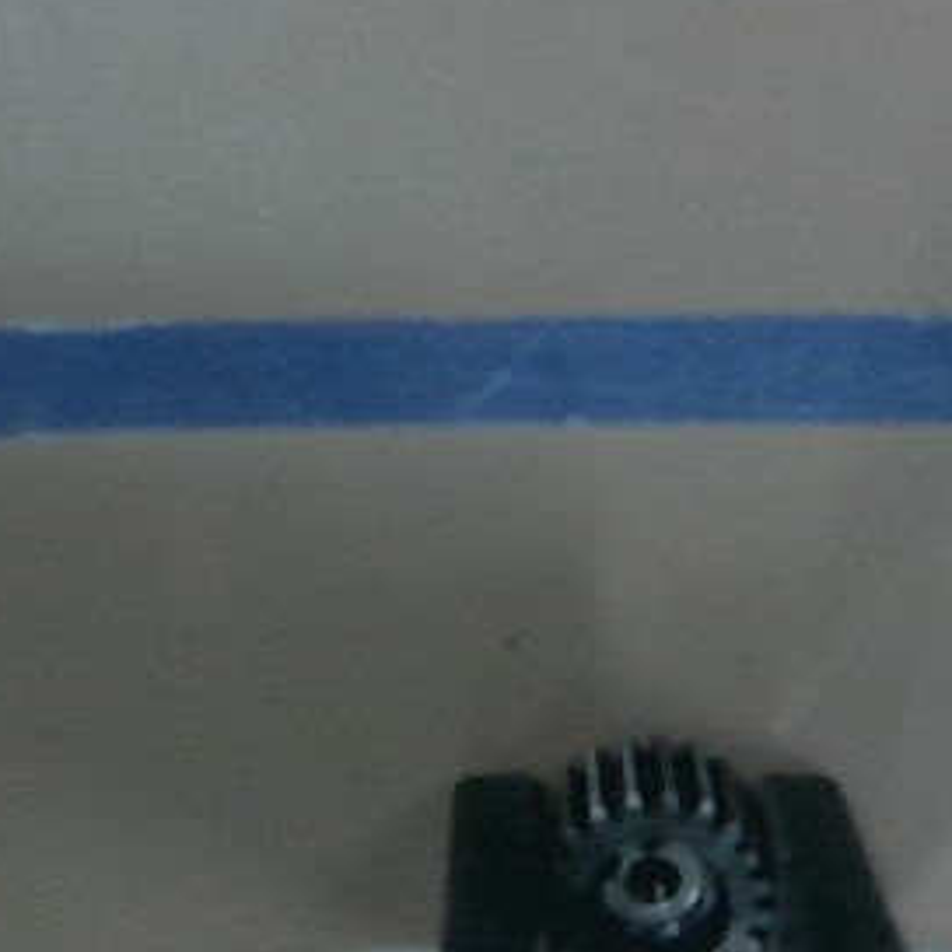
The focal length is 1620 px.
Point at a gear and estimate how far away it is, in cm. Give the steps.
Location: (663, 855)
Opposite edges: (561, 868), (764, 868)
Apparent span = 764 − 561 = 203 px
Real span ≈ 1.8 cm
Depth = focal length × real span / apparent span = 1620 × 1.8 / 203 = 14.4 cm
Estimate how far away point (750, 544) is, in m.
0.148
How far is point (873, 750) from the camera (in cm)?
15.2
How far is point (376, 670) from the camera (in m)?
0.152
